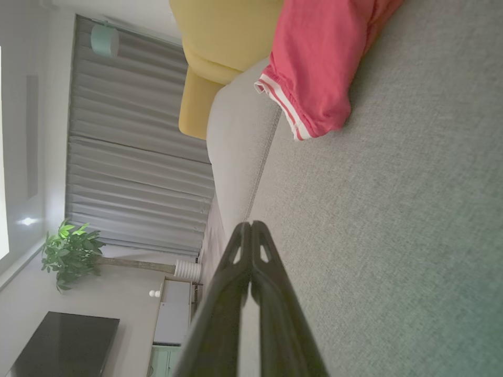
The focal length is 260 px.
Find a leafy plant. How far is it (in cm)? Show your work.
Location: (72, 247)
Edge pixels: (59, 227), (82, 276)
Size in the image = √((82 − 59)² + (276 − 227)²) = 54 px
True size ≈ 69.4 cm
Distance = focal length × true size / size in the image = 260 × 69.4 / 54 = 334.1 cm
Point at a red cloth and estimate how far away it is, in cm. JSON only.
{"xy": [328, 29], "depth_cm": 18.8}
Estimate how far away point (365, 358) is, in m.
0.149
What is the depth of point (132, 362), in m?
2.425
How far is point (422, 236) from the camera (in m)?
0.130
